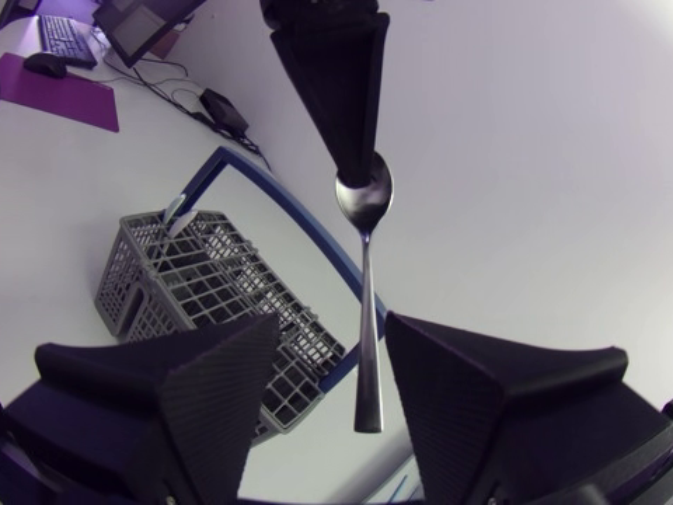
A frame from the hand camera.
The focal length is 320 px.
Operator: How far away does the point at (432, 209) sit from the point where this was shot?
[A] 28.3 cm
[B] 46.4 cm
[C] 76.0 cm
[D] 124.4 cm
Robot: [C]
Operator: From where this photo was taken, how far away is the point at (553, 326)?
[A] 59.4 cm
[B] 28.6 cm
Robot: [A]
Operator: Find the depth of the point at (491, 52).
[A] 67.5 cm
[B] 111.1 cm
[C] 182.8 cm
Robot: [A]
